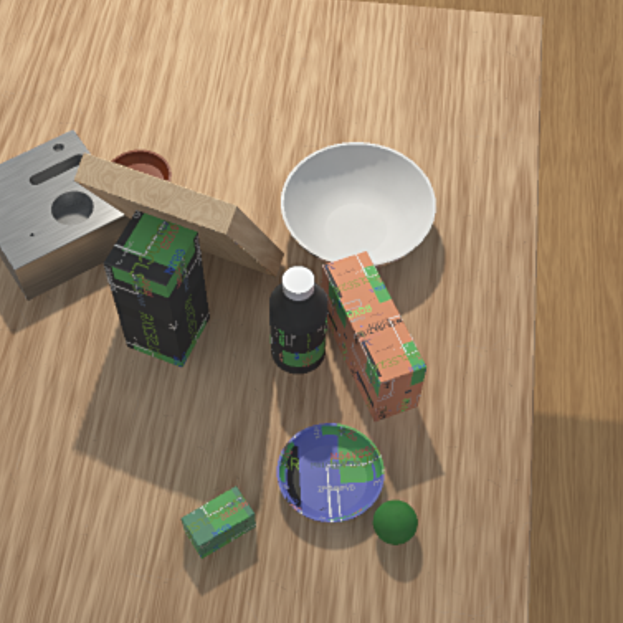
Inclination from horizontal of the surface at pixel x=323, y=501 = 1 deg
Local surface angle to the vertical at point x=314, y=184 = 39 deg
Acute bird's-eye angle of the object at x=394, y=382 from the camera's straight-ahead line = 23 deg
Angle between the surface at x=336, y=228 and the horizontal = 0 deg
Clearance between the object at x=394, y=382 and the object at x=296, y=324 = 0.5 inches
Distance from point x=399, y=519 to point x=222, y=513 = 6.5 inches
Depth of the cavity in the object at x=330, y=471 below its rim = 0.7 inches
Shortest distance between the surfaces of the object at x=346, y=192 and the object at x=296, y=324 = 2.2 inches
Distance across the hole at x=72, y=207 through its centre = 1.8 inches
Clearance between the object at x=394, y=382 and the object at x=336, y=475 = 1.0 inches
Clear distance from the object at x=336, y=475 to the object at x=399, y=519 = 0.3 inches
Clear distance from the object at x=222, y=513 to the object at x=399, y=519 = 4.4 inches
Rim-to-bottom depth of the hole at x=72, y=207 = 0.9 inches
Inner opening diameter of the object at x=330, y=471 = 4.0 inches
